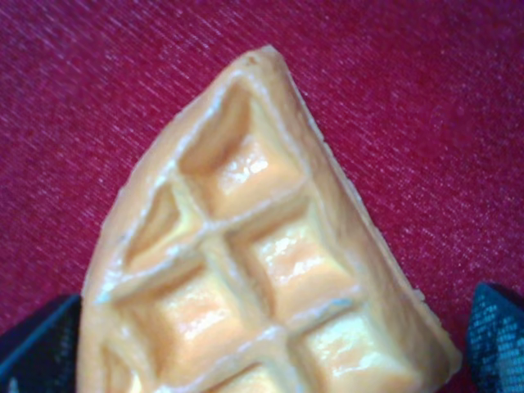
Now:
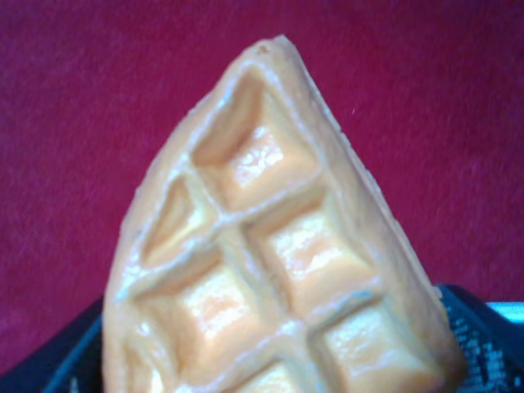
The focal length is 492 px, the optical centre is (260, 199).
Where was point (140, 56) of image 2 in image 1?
out of view
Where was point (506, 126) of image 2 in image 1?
out of view
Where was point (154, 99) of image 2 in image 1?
out of view
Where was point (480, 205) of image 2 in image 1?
out of view
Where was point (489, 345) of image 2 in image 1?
on the gripper
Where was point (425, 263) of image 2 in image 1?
out of view
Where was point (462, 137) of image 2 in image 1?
out of view
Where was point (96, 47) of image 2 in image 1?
out of view
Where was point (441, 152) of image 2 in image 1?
out of view
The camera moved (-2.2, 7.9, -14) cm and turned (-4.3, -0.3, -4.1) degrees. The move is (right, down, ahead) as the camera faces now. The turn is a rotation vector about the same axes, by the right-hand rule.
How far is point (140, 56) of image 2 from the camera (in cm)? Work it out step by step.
Same point in image 1: out of view, so can't triangulate
Depth ~ 26.5 cm
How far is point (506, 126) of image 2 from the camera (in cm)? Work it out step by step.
Same point in image 1: out of view, so can't triangulate
Depth ~ 27.3 cm
